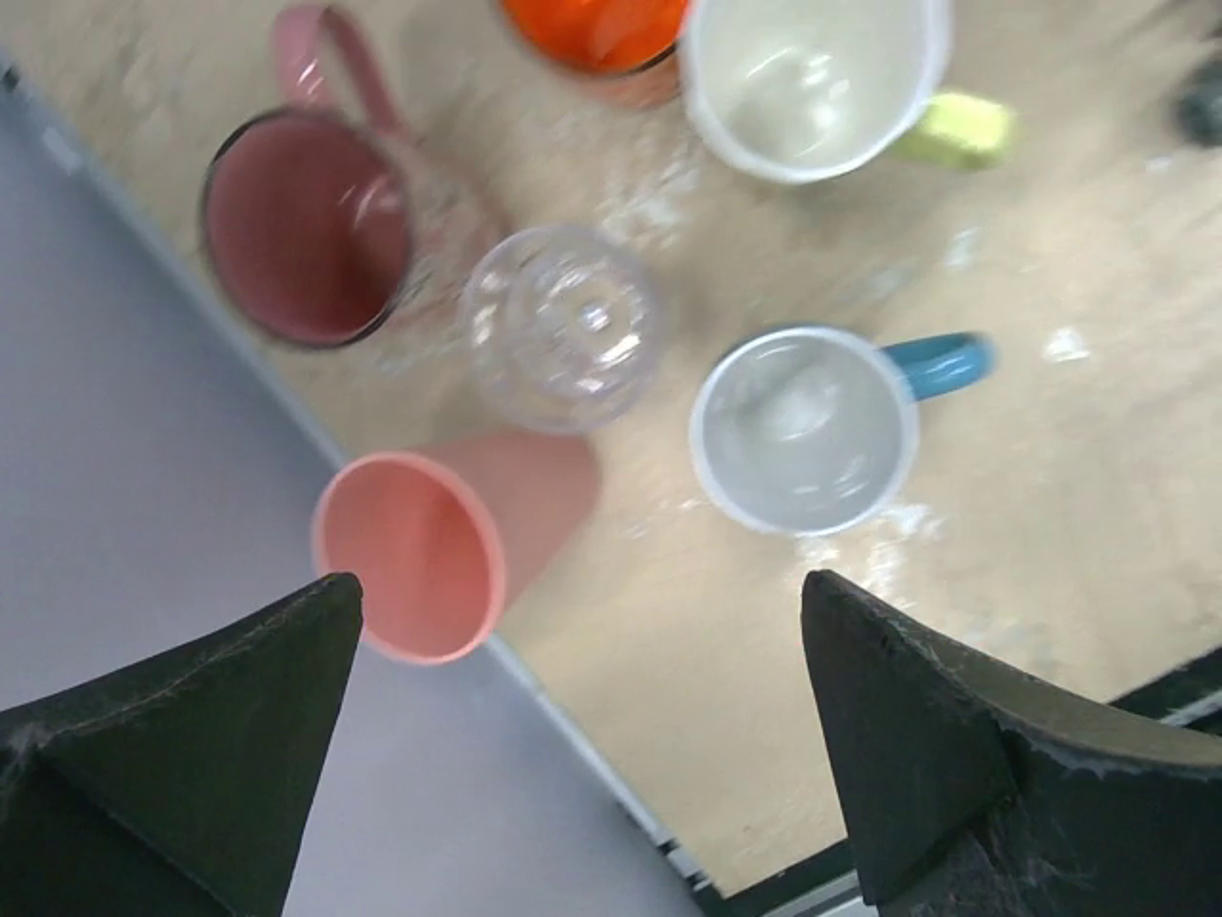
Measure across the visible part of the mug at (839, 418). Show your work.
Real size ≈ 7.7 cm
Edge pixels: (834, 532), (844, 331)
Size in pixels = √((844 − 834)² + (532 − 331)²) = 201 px
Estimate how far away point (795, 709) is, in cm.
42.8
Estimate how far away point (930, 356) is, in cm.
28.7
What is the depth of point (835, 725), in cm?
12.6
